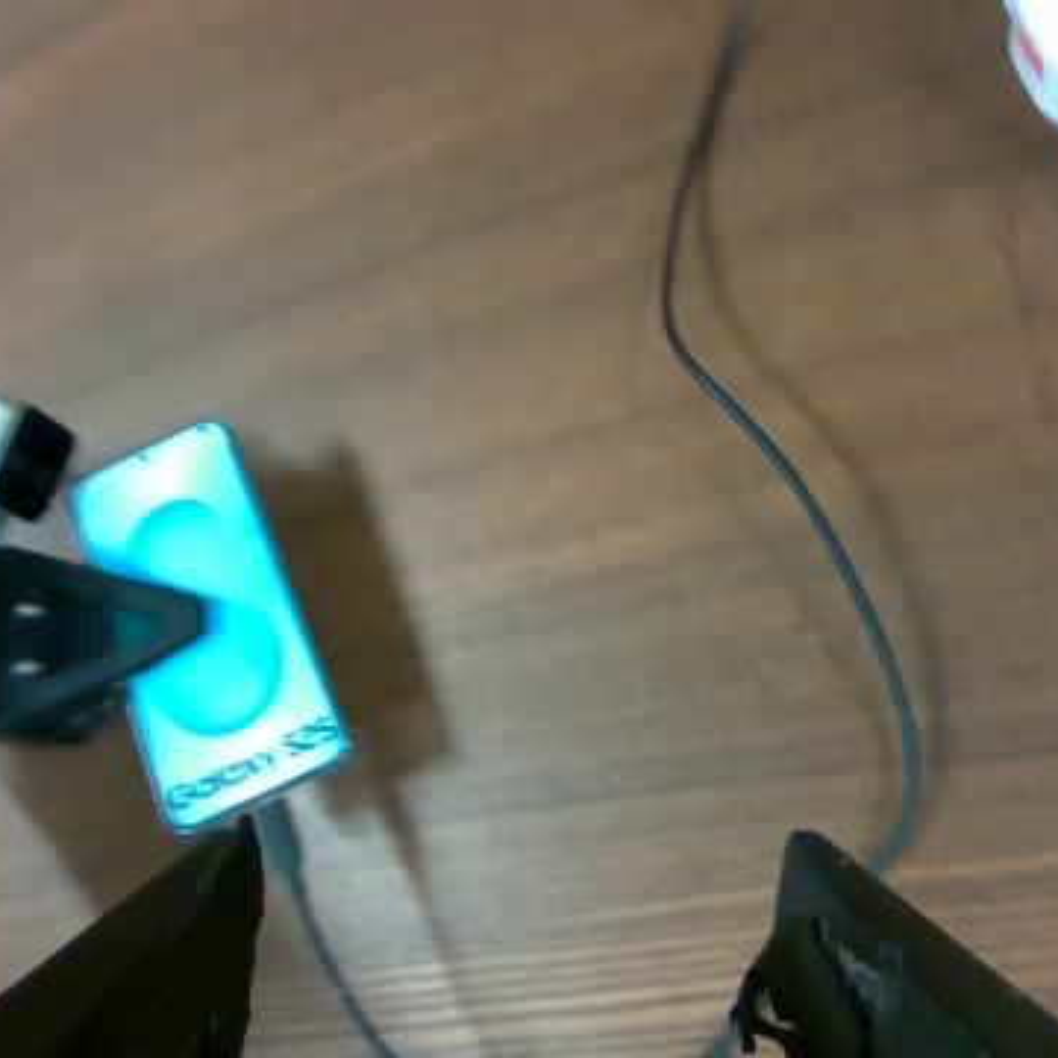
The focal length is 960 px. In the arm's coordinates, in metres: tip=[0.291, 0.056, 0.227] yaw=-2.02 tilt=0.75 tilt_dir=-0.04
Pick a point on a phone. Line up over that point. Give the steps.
Phone: at (236, 715)
Where the gripper would land: (768, 800)
Offset right in the image: about -0.176 m
Offset up in the image: about 0.027 m
Image right, in the arm's axes = (cos(yaw), sin(yaw)) = (cos(-2.02), sin(-2.02)) = (-0.434, -0.901)
Image up, in the arm's axes = (-sin(yaw), cos(yaw)) = (0.901, -0.434)
Move = offset right * image right + offset up * image up = -0.176 * (-0.434, -0.901) + 0.027 * (0.901, -0.434) = (0.101, 0.147) m
Target = tip + move = (0.291, 0.056) + (0.101, 0.147) = (0.392, 0.203) m
Length of the move = sqrt(0.101^2 + 0.147^2) = 0.178 m
Already lined up (within 0.02 m)? 0.178 >= 0.02, so no
